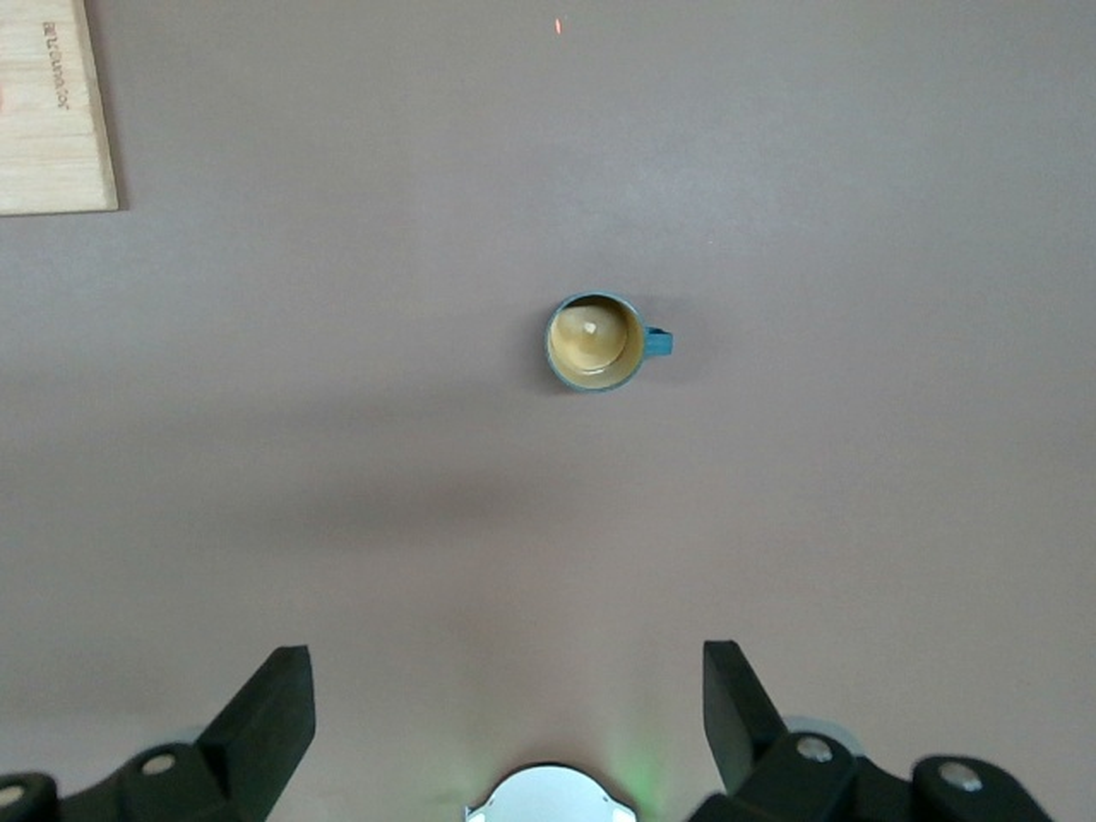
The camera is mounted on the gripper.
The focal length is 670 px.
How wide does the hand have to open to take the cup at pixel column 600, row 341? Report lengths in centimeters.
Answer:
Around 9.1 centimeters, I'd say.
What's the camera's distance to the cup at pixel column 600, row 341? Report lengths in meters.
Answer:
Depth: 0.618 meters.
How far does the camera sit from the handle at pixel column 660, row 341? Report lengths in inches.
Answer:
Depth: 23.4 inches.
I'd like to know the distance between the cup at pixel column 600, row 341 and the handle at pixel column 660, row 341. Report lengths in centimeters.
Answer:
Best guess: 5.7 centimeters.
